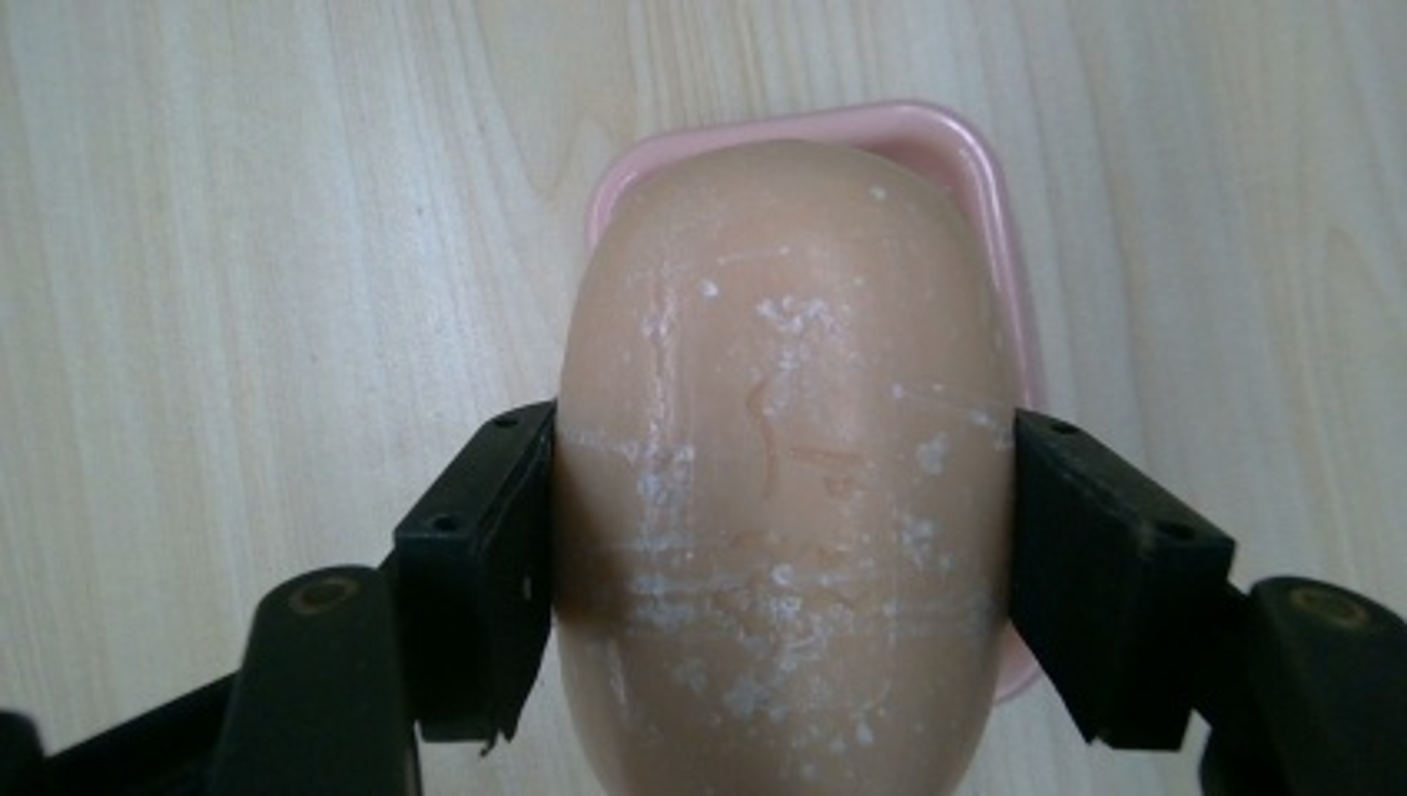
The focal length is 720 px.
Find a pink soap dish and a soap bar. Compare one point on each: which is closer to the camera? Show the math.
Pink soap dish: pixel (910, 134), depth ≈ 14.4 cm
Soap bar: pixel (788, 396), depth ≈ 7.2 cm
Comparison: 7.2 < 14.4
Closer to the camera: soap bar
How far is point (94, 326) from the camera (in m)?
0.183
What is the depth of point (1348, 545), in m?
0.168
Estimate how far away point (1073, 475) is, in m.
0.075
